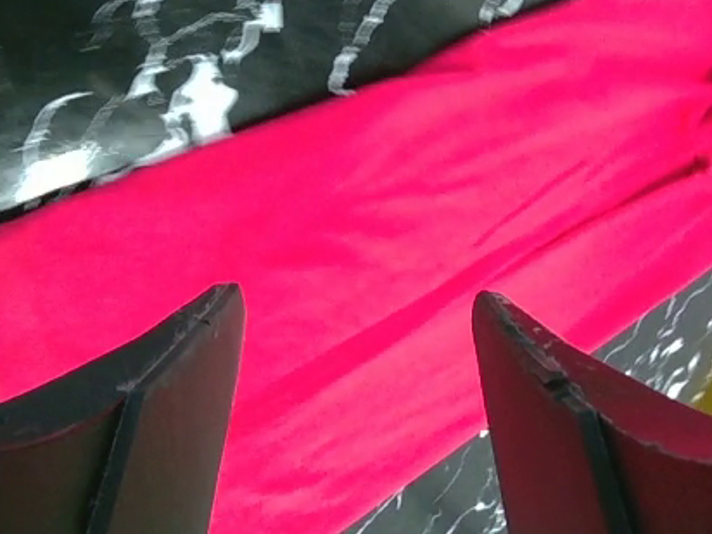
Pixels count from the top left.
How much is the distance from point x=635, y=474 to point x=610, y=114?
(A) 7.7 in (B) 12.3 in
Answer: (B)
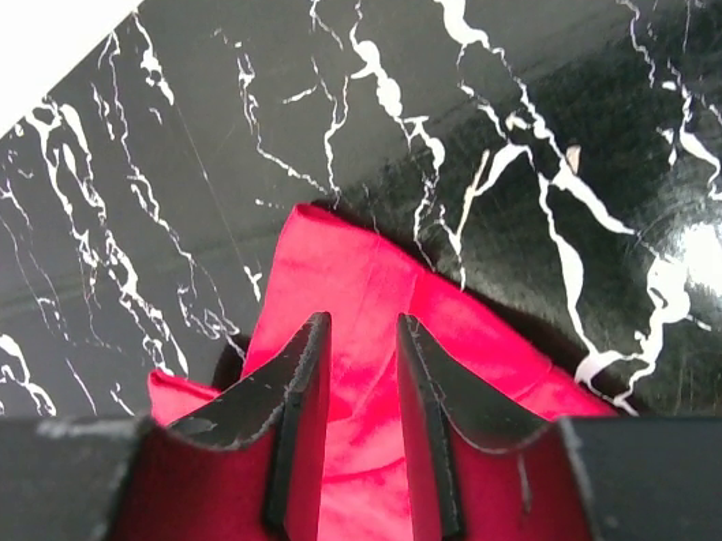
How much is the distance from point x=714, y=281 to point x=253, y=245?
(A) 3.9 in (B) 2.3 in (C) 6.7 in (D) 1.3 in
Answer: (C)
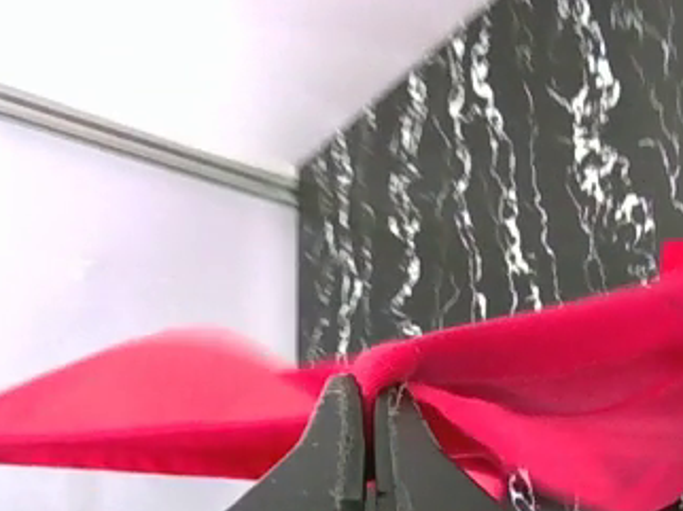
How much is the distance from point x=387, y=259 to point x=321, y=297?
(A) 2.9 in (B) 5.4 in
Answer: (B)
